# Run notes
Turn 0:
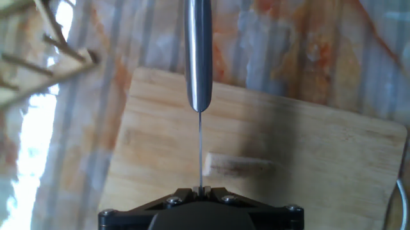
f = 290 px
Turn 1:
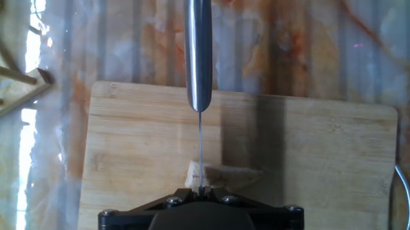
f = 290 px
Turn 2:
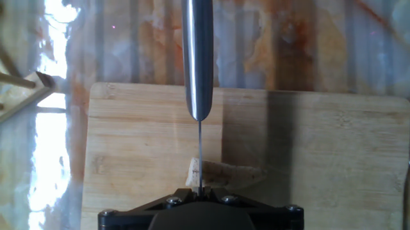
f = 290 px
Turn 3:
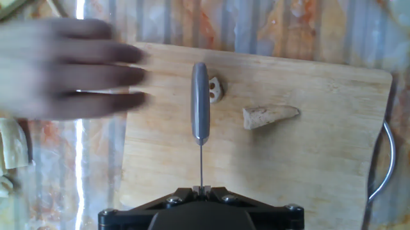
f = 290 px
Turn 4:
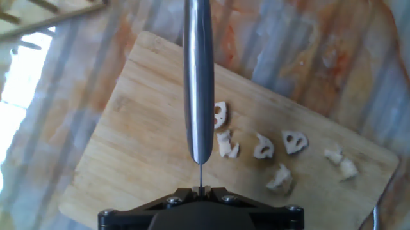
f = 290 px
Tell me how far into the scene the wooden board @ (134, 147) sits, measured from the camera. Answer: 33.4 cm
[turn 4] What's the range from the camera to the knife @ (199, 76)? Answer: 14.9 cm
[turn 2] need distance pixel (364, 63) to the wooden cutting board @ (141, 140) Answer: 25.6 cm
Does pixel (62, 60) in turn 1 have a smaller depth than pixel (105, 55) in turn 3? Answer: no
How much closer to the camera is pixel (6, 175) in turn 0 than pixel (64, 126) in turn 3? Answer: 7.9 cm
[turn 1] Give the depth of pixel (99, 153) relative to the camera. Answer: 31.4 cm
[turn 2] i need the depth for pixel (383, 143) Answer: 29.8 cm
